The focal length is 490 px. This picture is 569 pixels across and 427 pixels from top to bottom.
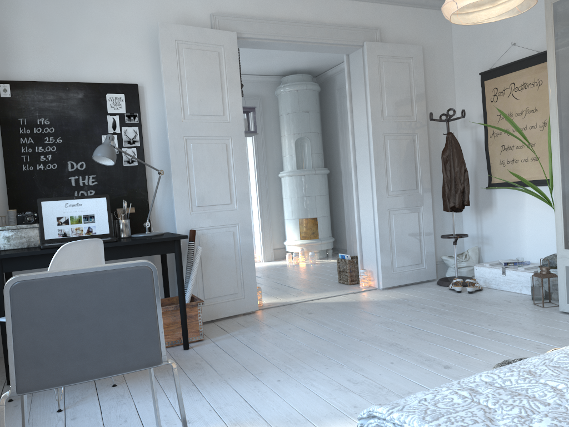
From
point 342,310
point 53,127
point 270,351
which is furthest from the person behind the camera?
point 342,310

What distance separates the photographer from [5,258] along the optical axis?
2834 mm

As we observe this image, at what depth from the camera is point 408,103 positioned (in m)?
4.81

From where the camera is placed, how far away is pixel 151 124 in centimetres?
387

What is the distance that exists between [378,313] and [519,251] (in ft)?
5.64

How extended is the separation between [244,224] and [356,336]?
1.38m

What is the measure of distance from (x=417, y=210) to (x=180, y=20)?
9.13 ft

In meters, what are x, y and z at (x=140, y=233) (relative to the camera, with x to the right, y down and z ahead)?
(-1.11, 0.08, 3.79)

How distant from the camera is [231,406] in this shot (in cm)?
231

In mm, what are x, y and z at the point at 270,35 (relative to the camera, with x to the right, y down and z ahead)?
(-122, -1611, 4242)

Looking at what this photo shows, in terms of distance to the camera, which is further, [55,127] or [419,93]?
[419,93]

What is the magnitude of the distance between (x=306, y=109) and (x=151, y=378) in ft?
18.7

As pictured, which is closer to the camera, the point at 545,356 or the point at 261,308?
the point at 545,356

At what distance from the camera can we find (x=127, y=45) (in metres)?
3.79

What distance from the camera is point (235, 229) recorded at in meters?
4.08

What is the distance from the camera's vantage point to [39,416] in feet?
7.78

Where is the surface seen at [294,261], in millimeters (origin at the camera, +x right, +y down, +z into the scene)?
(144, 540, 6915)

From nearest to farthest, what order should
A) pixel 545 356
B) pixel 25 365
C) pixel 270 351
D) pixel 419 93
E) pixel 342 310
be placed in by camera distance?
pixel 545 356 < pixel 25 365 < pixel 270 351 < pixel 342 310 < pixel 419 93

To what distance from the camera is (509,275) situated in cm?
423

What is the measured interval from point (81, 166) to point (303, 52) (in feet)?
12.3

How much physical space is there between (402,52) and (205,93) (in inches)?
81.1

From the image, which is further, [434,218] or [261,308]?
[434,218]

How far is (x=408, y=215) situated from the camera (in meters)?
4.83
